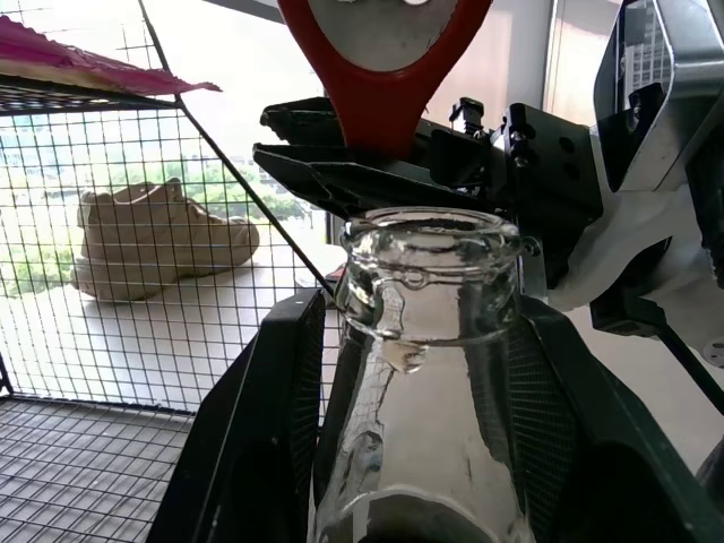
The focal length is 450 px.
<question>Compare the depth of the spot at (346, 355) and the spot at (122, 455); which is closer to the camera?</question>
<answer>the spot at (346, 355)</answer>
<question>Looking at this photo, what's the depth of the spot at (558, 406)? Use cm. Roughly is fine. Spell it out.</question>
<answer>seven centimetres</answer>
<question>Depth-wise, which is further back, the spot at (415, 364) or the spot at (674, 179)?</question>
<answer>the spot at (674, 179)</answer>
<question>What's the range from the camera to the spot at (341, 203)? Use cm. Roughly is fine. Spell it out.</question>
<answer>twelve centimetres</answer>
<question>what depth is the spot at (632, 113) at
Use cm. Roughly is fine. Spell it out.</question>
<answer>eleven centimetres</answer>
